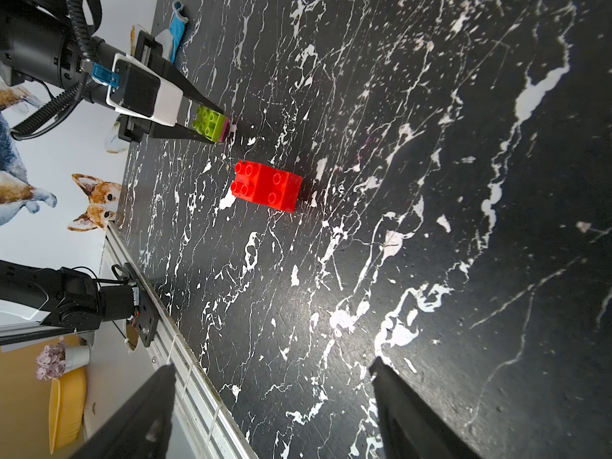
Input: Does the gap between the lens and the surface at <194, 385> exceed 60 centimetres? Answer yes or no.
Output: No.
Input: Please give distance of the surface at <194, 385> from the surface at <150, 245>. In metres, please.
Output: Somewhere around 0.266 metres.
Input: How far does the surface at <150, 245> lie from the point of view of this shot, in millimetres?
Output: It's 476 millimetres away.
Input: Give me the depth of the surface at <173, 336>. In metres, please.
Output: Approximately 0.393 metres.
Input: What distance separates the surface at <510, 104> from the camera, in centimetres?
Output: It's about 17.1 centimetres away.
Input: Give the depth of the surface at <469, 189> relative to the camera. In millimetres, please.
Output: Close to 179 millimetres.
